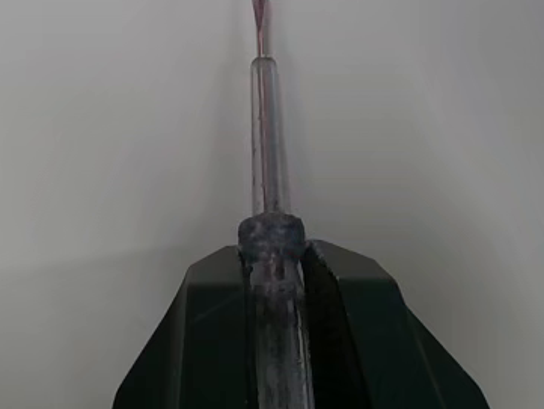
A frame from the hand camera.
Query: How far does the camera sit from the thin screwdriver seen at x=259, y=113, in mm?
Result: The thin screwdriver seen at x=259, y=113 sits about 115 millimeters away.
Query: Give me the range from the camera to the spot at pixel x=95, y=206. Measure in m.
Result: That's 0.105 meters.
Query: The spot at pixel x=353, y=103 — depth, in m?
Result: 0.126 meters.
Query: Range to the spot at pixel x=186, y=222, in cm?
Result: Maybe 10.7 centimeters.
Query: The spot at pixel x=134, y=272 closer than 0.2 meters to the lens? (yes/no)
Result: Yes
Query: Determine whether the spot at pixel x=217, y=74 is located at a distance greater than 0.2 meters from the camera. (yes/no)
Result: No
